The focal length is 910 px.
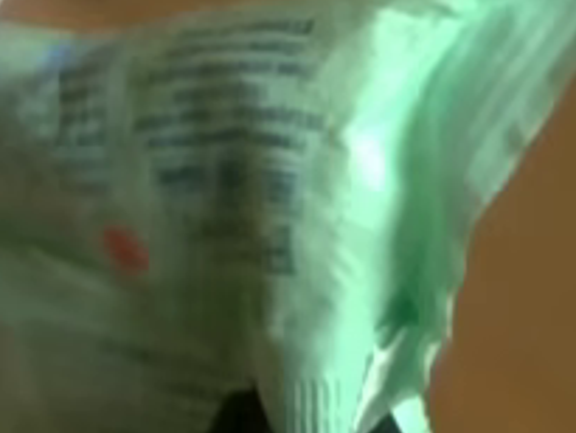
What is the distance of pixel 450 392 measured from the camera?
0.60m

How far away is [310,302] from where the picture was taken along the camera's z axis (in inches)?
3.28

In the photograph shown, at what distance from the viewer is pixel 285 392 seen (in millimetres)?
81

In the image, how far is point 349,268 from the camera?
8.5cm

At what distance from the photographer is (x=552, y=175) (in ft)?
1.51

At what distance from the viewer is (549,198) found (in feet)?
1.56

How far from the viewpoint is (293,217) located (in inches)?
3.33
